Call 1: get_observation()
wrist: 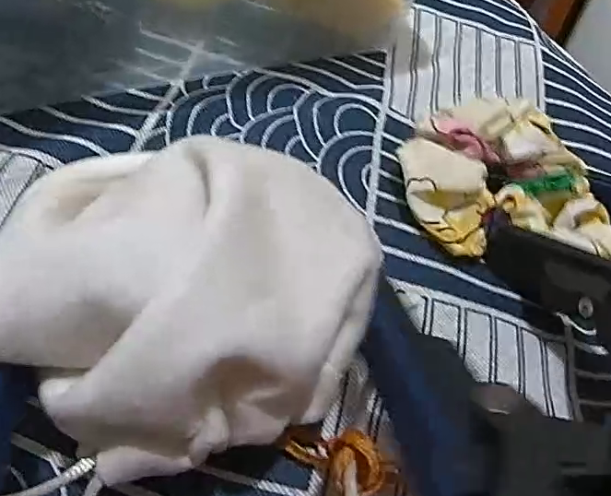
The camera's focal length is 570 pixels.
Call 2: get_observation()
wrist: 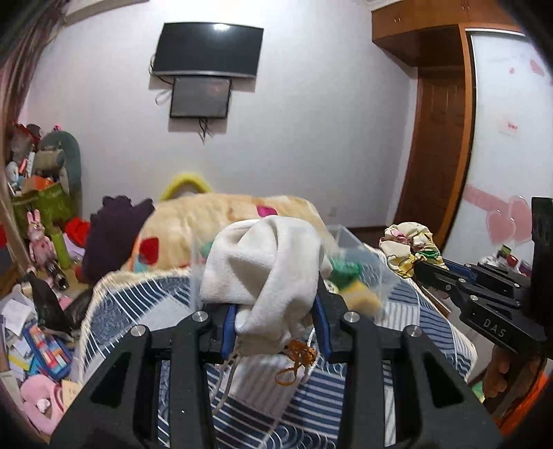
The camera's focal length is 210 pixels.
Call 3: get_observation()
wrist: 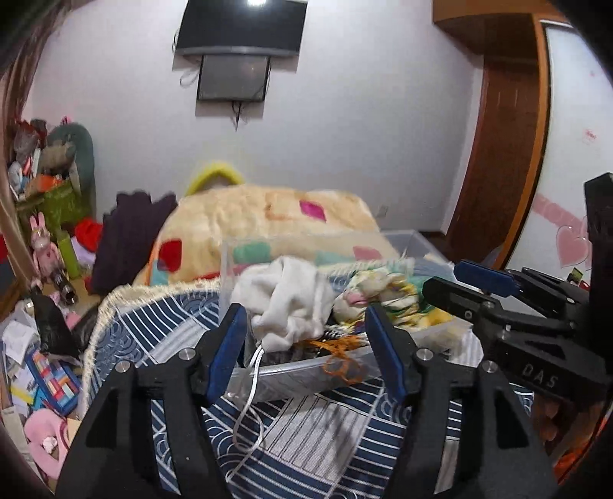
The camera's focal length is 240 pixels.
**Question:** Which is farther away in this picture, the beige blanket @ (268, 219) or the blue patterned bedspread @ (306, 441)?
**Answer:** the beige blanket

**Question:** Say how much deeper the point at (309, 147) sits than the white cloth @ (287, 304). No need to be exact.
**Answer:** 128 cm

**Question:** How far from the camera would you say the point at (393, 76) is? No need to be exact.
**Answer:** 126 cm

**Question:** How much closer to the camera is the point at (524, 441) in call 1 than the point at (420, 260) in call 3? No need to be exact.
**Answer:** 22 cm

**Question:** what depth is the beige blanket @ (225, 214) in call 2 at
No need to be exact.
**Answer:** 73 cm

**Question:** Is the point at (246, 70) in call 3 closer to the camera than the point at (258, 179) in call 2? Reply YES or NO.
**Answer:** YES

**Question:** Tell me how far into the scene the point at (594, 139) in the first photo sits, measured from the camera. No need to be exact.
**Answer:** 22 cm

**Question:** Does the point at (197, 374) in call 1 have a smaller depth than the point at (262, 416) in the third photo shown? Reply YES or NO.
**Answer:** YES

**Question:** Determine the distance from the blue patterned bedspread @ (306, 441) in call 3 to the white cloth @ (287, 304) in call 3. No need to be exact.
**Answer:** 13 cm

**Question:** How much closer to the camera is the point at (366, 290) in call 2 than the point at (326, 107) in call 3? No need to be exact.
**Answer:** 108 cm

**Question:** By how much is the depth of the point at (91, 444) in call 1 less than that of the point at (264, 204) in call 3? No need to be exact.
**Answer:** 60 cm

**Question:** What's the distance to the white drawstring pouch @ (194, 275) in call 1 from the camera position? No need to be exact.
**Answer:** 9 cm

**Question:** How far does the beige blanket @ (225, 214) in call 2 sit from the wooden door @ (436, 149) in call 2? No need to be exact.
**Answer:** 205 cm

